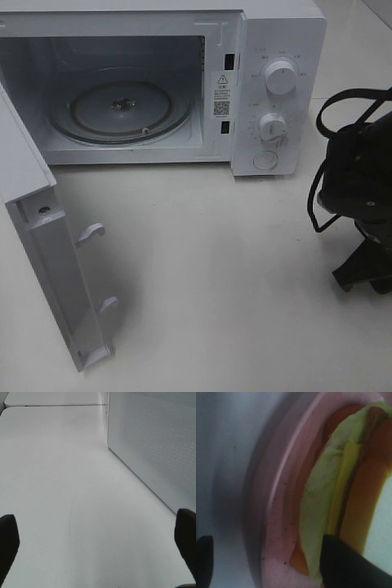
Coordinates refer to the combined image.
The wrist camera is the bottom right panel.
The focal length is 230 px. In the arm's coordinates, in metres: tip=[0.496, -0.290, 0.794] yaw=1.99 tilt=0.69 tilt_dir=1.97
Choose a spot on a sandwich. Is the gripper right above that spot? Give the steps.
Sandwich: at (358, 506)
Where the gripper would land: (260, 546)
Error right in the picture ≈ 0.068 m
Error up in the picture ≈ 0.012 m
Picture right, in the arm's axes = (cos(yaw), sin(yaw)) = (cos(1.99), sin(1.99)) = (-0.407, 0.913)
Picture up, in the arm's axes = (-sin(yaw), cos(yaw)) = (-0.913, -0.407)
Move = error right · picture right + error up · picture up = 0.068 · (-0.407, 0.913) + 0.012 · (-0.913, -0.407) = (-0.039, 0.057) m
Target = tip + move = (0.496, -0.290) + (-0.039, 0.057) = (0.457, -0.233) m
Distance to move = √((-0.039)² + 0.057²) = 0.069 m
Lined up (within 0.02 m)? 0.069 ≥ 0.02, so no
